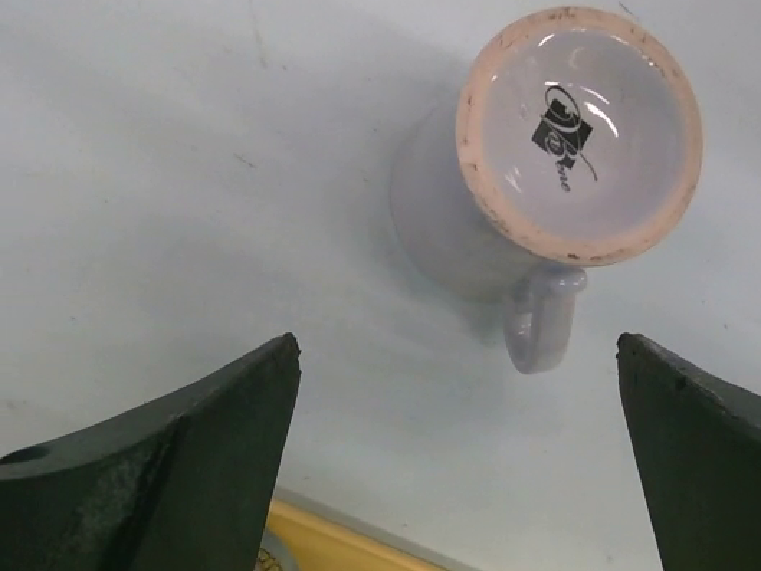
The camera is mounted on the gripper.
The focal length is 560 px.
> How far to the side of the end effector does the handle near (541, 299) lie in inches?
right by 1.0 inches
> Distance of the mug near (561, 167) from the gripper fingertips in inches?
2.1 inches
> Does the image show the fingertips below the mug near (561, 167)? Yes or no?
yes
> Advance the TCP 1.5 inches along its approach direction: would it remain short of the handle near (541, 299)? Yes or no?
no
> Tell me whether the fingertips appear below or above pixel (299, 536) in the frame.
above
